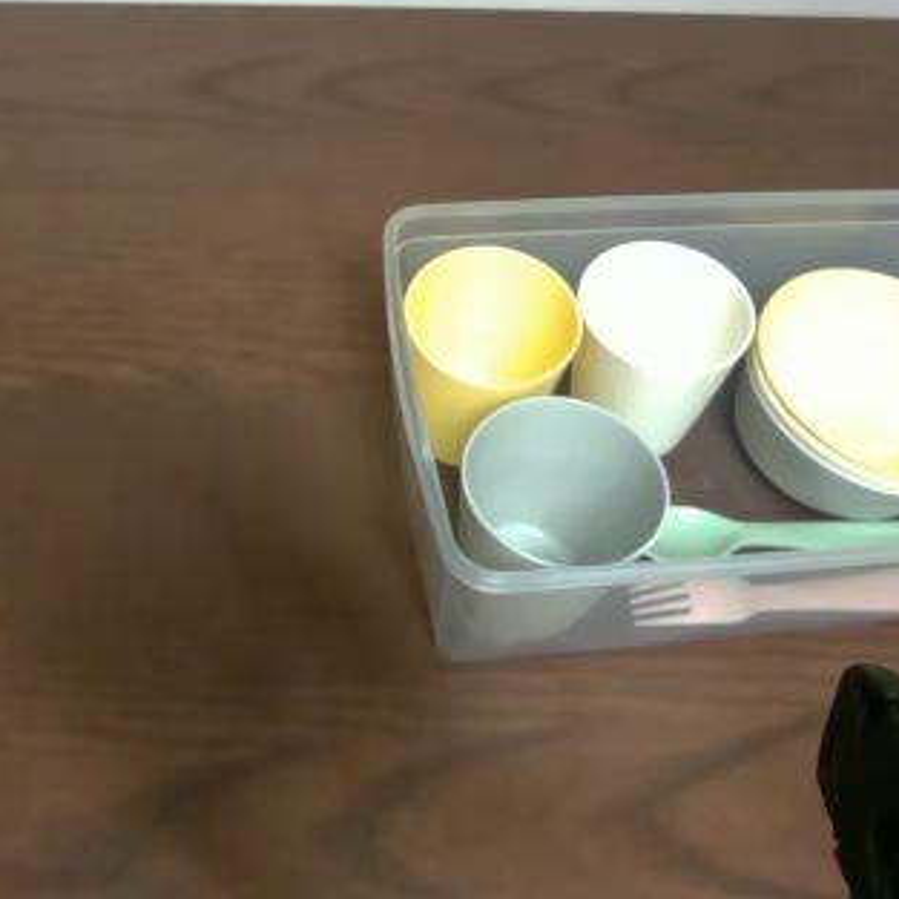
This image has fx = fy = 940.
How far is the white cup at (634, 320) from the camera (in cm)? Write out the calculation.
Actual span: about 7.4 cm
Opposite edges: (581, 282), (723, 384)
Span in the image = sqrt((723 - 581)^2 + (384 - 282)^2) = 175 px
Depth = focal length * actual span / span in the image = 940 * 7.4 / 175 = 39.7 cm
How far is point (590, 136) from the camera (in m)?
0.61
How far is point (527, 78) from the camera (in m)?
0.64
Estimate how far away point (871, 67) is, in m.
0.68
